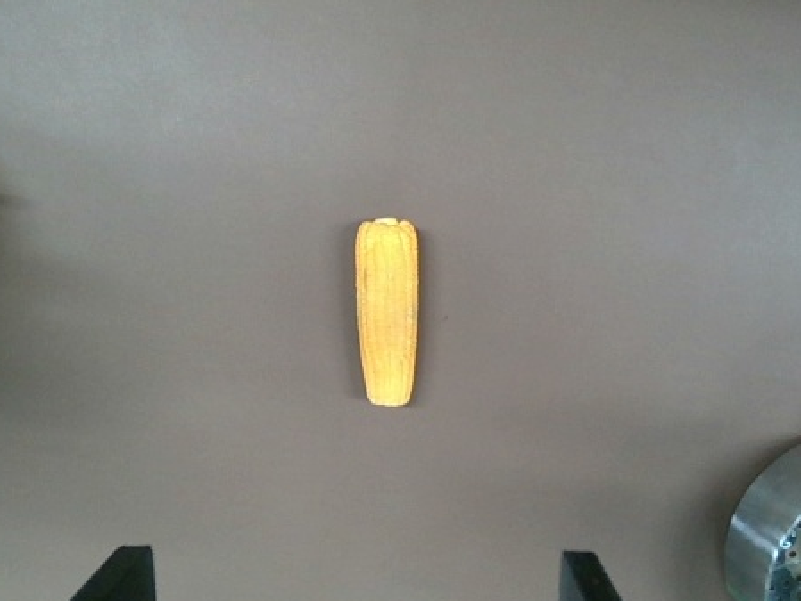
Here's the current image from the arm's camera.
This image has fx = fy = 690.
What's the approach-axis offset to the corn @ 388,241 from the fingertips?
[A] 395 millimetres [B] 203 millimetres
[A]
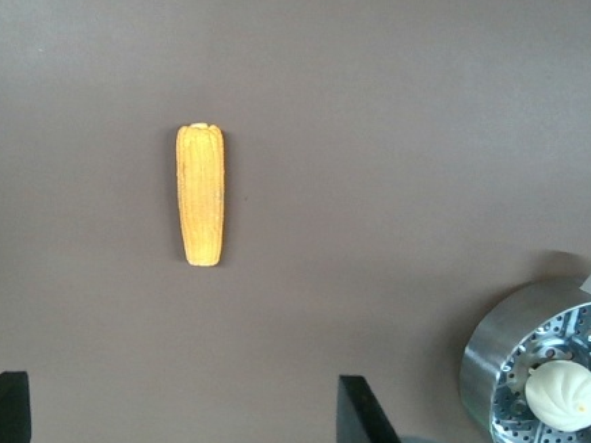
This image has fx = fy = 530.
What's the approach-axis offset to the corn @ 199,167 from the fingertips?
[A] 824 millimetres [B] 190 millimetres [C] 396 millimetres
[C]
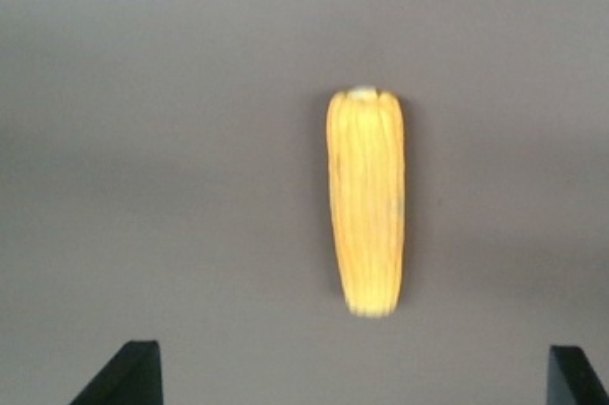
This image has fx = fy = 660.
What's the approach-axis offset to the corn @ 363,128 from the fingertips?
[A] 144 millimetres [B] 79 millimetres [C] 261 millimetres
[C]
